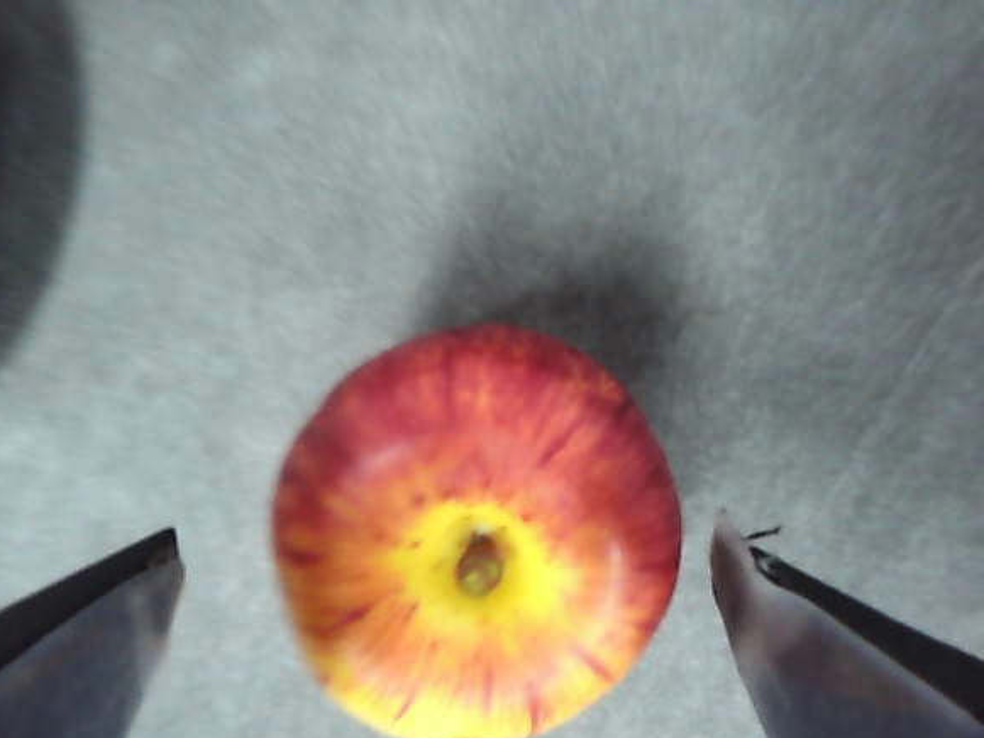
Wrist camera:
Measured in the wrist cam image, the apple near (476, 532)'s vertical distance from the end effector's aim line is 0.4 inches up.
